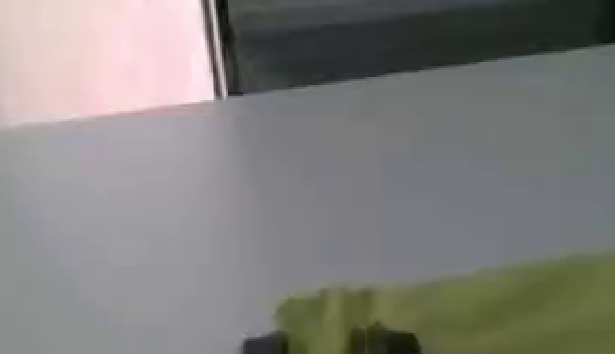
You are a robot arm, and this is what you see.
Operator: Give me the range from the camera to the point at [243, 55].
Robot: around 1.345m
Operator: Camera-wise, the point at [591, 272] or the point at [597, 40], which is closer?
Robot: the point at [591, 272]
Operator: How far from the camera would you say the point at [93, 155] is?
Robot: around 0.390m
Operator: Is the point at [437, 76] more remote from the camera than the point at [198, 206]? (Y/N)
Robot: Y
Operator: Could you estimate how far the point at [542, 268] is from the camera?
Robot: around 0.253m
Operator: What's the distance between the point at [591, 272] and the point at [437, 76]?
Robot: around 0.252m
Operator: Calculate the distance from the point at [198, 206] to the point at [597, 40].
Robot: around 1.422m
